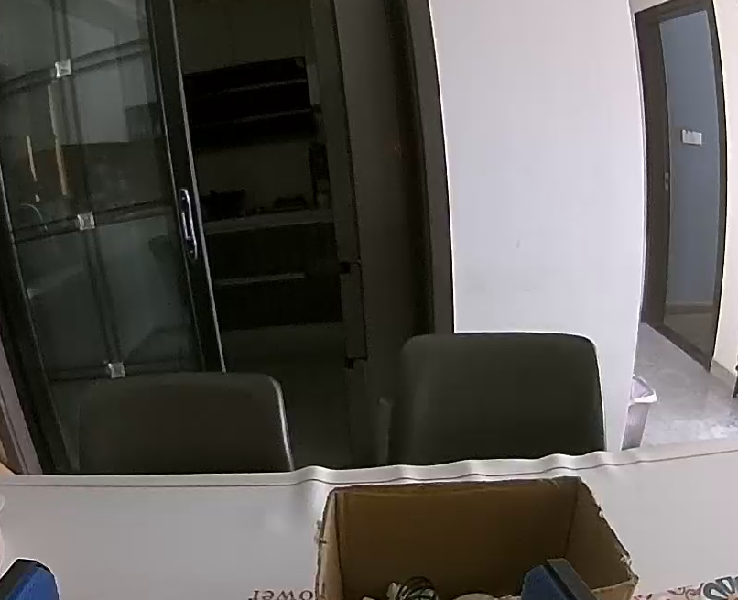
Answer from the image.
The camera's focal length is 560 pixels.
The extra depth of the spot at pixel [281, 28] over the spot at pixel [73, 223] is 1.6m.
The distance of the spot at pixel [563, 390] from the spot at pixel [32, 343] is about 1.7m.
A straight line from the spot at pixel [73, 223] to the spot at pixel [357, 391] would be 1.1m long.
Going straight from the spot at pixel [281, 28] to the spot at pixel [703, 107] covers 2.8m.
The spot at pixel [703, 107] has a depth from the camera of 3.2m.
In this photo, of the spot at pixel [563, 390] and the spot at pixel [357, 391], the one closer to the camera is the spot at pixel [563, 390].
